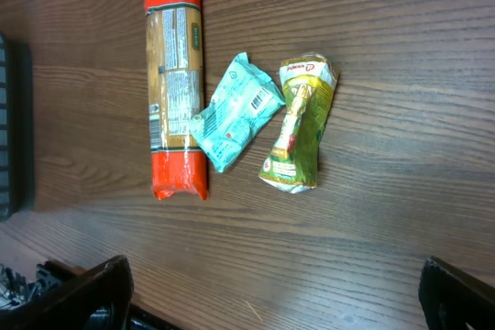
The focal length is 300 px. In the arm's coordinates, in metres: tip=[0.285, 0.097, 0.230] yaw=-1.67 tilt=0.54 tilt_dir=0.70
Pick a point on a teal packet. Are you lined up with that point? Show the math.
Teal packet: at (247, 97)
Where the gripper would land: (364, 185)
Error right in the picture ≈ -0.130 m
Error up in the picture ≈ 0.096 m
Picture right, in the arm's axes = (cos(yaw), sin(yaw)) = (cos(-1.67), sin(-1.67)) = (-0.099, -0.995)
Picture up, in the arm's axes = (-sin(yaw), cos(yaw)) = (0.995, -0.099)
Move = error right × picture right + error up × picture up = -0.130 × (-0.099, -0.995) + 0.096 × (0.995, -0.099) = (0.108, 0.120) m
Goal = tip + move = (0.285, 0.097) + (0.108, 0.120) = (0.393, 0.217) m
Length of the move = √(0.108² + 0.120²) = 0.161 m
Lined up (within 0.02 m)? 0.161 ≥ 0.02, so no
